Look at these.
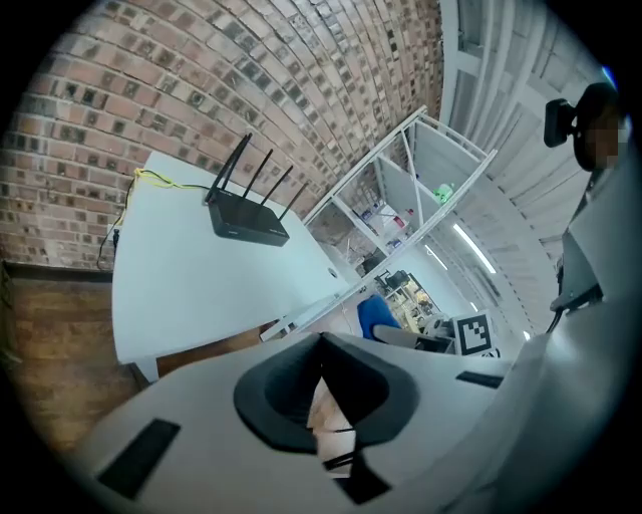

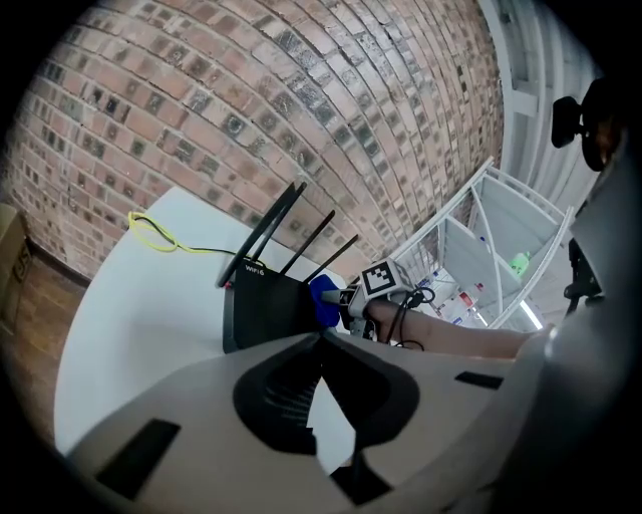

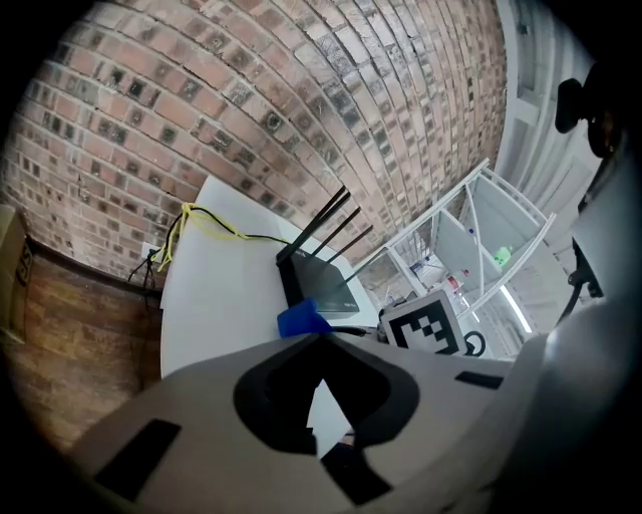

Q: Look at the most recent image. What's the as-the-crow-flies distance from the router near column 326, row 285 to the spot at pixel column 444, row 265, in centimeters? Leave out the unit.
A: 170.8
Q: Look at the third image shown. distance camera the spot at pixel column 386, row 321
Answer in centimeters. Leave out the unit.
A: 12.7
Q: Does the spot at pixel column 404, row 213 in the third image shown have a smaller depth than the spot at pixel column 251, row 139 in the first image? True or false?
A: False.
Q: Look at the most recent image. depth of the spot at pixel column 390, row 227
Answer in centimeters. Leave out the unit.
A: 89.2
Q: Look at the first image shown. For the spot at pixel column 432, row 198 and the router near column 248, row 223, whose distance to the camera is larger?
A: spot at pixel column 432, row 198
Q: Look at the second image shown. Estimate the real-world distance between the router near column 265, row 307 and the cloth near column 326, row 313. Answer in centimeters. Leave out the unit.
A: 14.3
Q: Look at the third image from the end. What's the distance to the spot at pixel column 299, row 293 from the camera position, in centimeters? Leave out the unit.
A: 43.6
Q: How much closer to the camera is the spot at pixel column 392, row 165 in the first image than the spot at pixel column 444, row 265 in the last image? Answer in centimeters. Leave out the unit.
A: 53.8
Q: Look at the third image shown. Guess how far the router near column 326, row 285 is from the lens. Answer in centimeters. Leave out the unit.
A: 38.0
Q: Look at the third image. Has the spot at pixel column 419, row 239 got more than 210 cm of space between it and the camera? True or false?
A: False.
